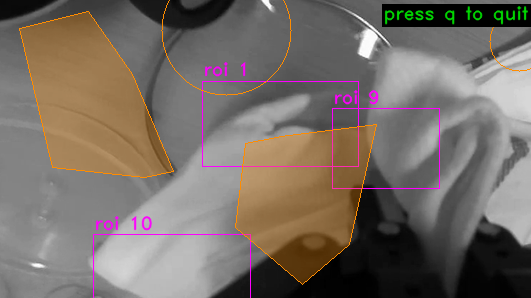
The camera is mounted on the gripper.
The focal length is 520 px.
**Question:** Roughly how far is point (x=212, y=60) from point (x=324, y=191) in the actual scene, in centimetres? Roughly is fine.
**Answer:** 30 centimeters

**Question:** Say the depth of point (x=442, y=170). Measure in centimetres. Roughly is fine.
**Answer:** 14 centimeters

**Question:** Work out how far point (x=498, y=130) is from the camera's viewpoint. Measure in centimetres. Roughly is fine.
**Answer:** 13 centimeters

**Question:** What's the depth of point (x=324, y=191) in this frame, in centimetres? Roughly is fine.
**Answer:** 18 centimeters

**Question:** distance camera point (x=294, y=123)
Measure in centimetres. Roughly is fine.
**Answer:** 18 centimeters

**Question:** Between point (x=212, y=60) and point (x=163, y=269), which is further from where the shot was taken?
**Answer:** Point (x=212, y=60)

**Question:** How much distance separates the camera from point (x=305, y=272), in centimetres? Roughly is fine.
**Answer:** 11 centimeters

